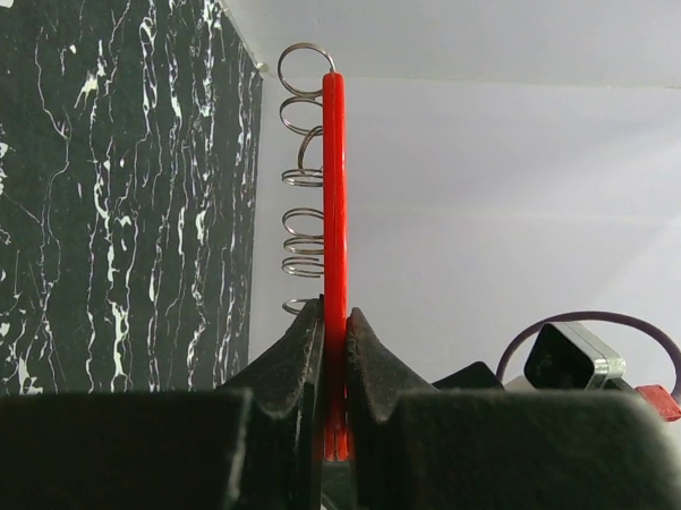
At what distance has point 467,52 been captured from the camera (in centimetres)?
72.4

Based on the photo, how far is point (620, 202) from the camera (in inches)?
30.42

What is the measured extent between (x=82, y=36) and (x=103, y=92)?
40mm

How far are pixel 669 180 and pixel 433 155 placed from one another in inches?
16.19

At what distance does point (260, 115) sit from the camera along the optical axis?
77.7cm

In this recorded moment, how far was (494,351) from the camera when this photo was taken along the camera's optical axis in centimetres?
77.6

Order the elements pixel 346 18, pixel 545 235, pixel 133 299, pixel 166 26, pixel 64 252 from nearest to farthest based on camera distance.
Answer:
1. pixel 64 252
2. pixel 133 299
3. pixel 166 26
4. pixel 346 18
5. pixel 545 235

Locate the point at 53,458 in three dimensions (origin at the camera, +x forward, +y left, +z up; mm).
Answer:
(30, 20, -14)

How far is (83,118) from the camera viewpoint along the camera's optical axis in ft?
1.025

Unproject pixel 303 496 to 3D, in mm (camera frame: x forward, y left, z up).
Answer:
(67, 6, -37)

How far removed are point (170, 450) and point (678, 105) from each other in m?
1.004

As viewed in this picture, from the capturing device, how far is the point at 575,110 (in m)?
0.793

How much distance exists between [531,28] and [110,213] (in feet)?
2.068

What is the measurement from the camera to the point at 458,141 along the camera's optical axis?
2.649 ft

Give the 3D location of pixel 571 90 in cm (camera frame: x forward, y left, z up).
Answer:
(79.6, -41.8, 29.8)

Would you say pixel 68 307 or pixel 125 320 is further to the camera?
pixel 125 320

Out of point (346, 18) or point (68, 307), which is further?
point (346, 18)

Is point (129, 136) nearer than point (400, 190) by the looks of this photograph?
Yes

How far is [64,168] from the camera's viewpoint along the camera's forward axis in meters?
0.296

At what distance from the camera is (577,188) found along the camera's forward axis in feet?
2.565

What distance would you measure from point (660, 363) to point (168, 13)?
34.70 inches

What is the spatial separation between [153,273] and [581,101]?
775 mm

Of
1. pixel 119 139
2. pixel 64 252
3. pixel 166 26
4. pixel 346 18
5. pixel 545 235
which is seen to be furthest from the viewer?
pixel 545 235
